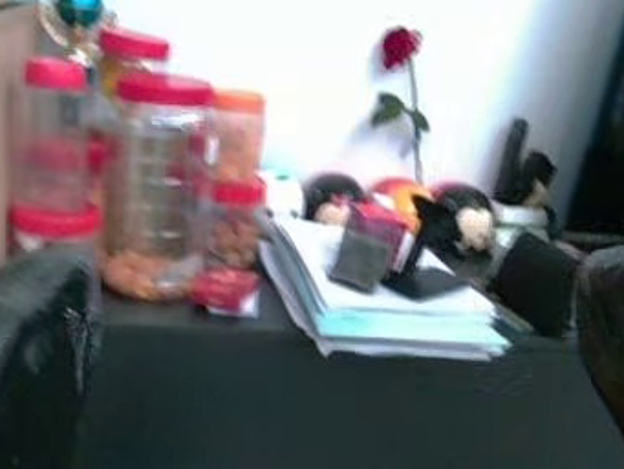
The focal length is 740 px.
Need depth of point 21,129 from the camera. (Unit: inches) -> 31.7in.
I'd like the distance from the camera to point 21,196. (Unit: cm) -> 82.5cm.
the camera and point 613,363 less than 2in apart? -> No.
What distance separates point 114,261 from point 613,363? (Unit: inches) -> 33.5in.
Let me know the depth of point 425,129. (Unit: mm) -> 1241mm.
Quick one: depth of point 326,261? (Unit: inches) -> 37.0in.
